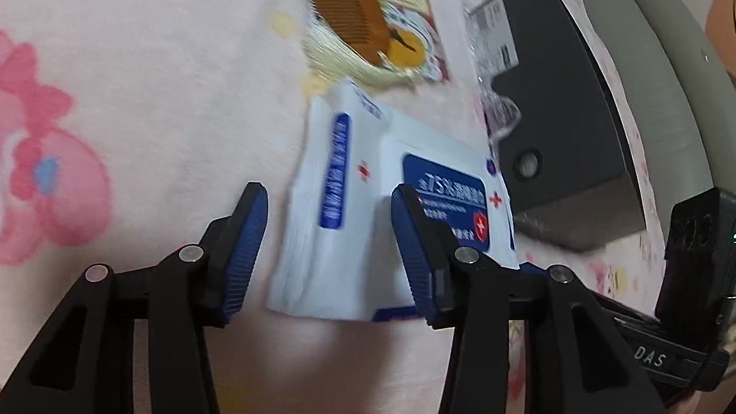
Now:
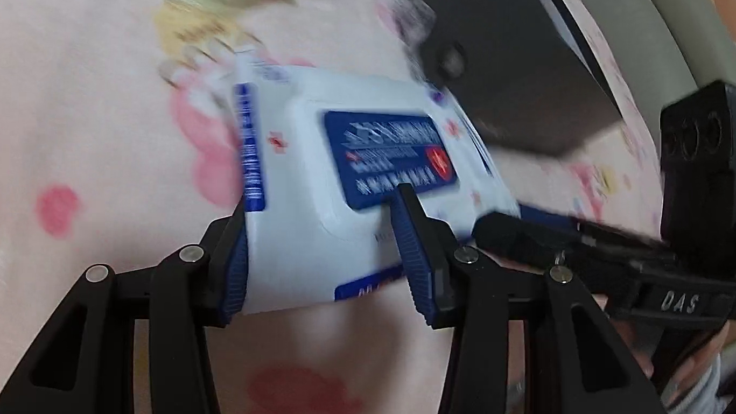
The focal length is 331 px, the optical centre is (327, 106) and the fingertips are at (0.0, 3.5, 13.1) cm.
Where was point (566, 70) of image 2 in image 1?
[609, 172]
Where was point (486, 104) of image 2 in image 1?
[542, 205]
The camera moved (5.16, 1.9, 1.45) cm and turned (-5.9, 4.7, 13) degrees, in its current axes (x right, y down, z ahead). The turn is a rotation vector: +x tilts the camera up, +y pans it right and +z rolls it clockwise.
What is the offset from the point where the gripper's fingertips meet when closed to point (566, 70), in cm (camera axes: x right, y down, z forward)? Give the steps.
In image 1: (609, 172)
Lens distortion: too large to triangulate
Depth ≈ 16.8 cm
Right of the camera ≈ 15.2 cm
Down from the camera ≈ -2.3 cm
Offset = (right, down, depth) - fingertips = (15.2, -2.3, 16.8) - (0.0, 3.5, 13.1) = (15.2, -5.8, 3.7) cm
Is that point where the fingertips would close? no
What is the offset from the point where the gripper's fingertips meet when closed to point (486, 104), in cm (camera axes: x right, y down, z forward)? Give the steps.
In image 1: (542, 205)
Lens distortion: too large to triangulate
Depth ≈ 19.8 cm
Right of the camera ≈ 10.4 cm
Down from the camera ≈ -0.1 cm
Offset = (right, down, depth) - fingertips = (10.4, -0.1, 19.8) - (0.0, 3.5, 13.1) = (10.4, -3.6, 6.7) cm
Is that point where the fingertips would close? no
